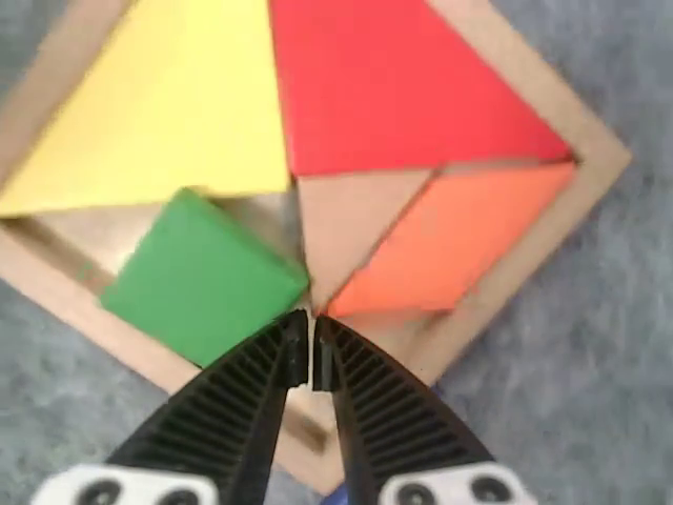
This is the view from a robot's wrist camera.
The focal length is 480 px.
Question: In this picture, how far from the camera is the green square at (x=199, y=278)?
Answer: About 0.113 m

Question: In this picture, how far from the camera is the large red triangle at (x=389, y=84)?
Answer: About 0.112 m

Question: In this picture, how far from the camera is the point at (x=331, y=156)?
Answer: About 0.114 m

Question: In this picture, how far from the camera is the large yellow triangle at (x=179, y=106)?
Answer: About 0.110 m

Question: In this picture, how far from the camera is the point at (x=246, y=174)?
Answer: About 0.113 m

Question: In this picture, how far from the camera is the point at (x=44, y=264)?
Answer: About 0.115 m

